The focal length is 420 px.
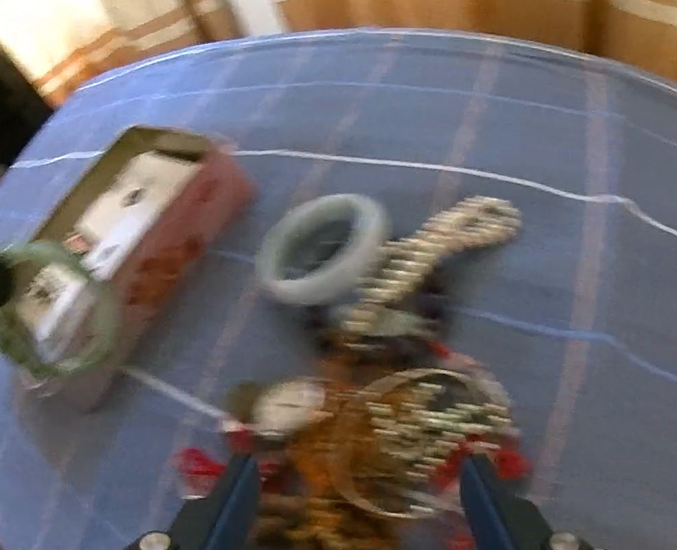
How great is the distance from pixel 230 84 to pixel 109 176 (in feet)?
0.50

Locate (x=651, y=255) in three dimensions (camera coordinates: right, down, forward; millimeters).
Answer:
(173, -20, 186)

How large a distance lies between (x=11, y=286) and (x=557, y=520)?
0.759 feet

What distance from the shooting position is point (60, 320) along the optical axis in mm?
283

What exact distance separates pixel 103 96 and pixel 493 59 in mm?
530

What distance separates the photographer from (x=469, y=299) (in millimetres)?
201

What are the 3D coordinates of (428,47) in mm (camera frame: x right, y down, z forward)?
(77, -212, 334)

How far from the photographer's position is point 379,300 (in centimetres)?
19.7

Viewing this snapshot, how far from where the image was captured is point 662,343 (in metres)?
0.16

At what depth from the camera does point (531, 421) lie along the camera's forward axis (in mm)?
160

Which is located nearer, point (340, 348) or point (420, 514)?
point (420, 514)

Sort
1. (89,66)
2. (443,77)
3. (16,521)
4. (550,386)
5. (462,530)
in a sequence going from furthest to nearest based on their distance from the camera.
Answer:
1. (89,66)
2. (443,77)
3. (16,521)
4. (550,386)
5. (462,530)

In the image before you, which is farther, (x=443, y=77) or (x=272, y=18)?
(x=272, y=18)

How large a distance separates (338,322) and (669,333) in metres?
0.17

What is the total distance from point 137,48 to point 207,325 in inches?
35.04

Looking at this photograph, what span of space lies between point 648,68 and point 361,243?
656 mm

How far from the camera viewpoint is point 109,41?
86.9 cm

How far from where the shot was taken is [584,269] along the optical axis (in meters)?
0.19

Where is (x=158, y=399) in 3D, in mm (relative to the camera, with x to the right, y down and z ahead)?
(-106, 68, 219)

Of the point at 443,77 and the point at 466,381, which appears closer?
the point at 466,381

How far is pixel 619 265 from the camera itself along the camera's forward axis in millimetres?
187

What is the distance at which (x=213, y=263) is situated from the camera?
26.1 centimetres

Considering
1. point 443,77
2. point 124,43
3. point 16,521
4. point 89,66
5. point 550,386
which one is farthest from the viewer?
point 89,66
